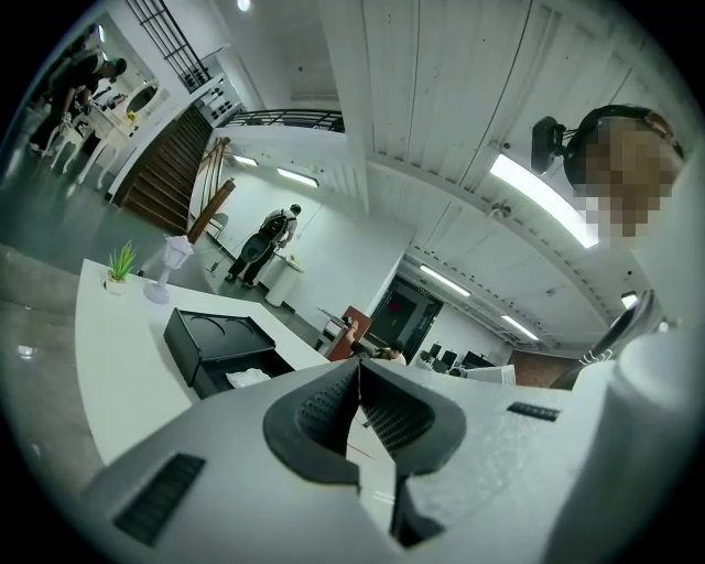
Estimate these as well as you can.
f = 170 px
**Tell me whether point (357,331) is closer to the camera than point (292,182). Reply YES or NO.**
YES.

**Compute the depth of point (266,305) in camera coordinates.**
7.8 feet.

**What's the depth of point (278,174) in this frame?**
12.0 feet.

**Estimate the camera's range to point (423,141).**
4.7 feet.

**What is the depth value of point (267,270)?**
9.6 feet.

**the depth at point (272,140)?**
8.3 feet.

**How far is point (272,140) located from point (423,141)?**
9.5 feet.

